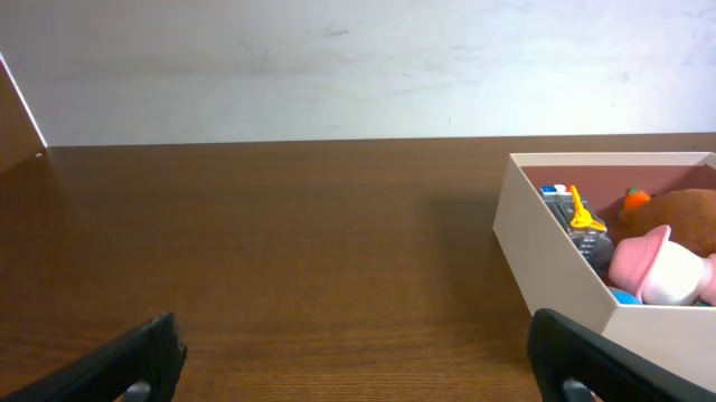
- What's the distance from the claw tips to the pink duck toy? Tell me briefly.
- The pink duck toy sits 253 mm from the gripper's fingertips.
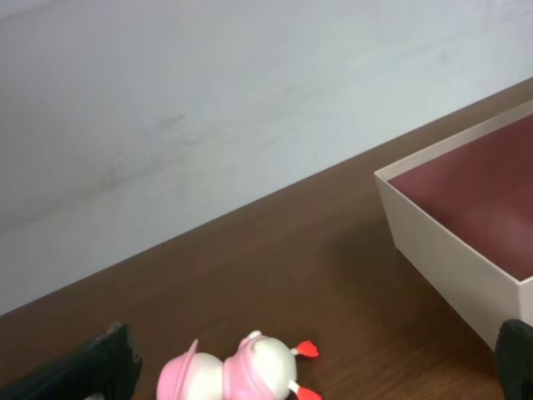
- What's the distance from the claw tips to the pink duck toy? Tell me briefly.
- The pink duck toy sits 203 mm from the gripper's fingertips.
